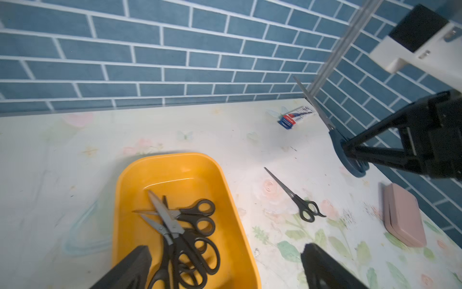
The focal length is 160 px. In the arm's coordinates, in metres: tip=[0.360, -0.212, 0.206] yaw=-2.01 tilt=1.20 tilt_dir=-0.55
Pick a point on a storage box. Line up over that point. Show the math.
Storage box: pixel (180, 172)
Going straight down, the gripper lands at: (190, 280)
Error right in the image ≈ -0.044 m
Error up in the image ≈ 0.155 m
Image right, in the arm's axes = (cos(yaw), sin(yaw)) = (cos(-2.01), sin(-2.01)) = (-0.425, -0.905)
Image up, in the arm's axes = (-sin(yaw), cos(yaw)) = (0.905, -0.425)
Move = error right × image right + error up × image up = -0.044 × (-0.425, -0.905) + 0.155 × (0.905, -0.425) = (0.159, -0.026) m
Target = tip + move = (0.360, -0.212) + (0.159, -0.026) = (0.519, -0.238) m
Length of the move = √(0.159² + (-0.026)²) = 0.161 m
Lined up already (within 0.02 m)? 0.161 ≥ 0.02, so no
